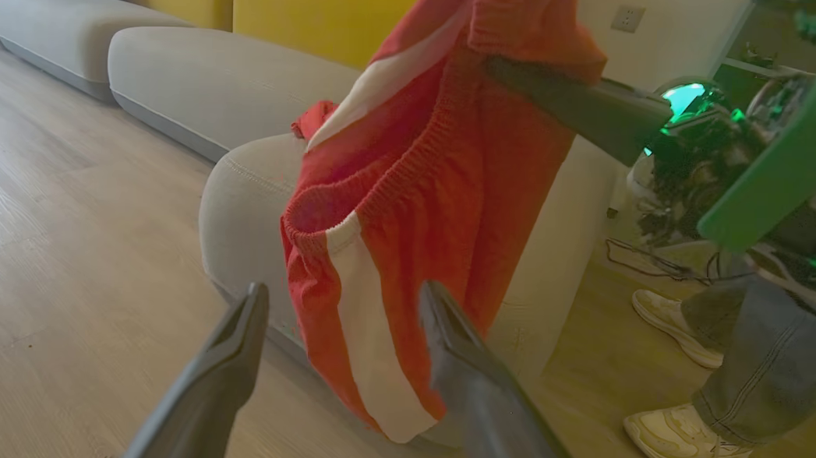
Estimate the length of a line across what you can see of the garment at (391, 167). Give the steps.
Physical size ≈ 12.6 cm
Edges: (315, 133), (530, 229)
Size in pixels = sqrt((530 - 315)^2 + (229 - 133)^2) = 235 px
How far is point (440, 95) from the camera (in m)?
0.17
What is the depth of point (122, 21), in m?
1.51
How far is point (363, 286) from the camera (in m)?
0.22
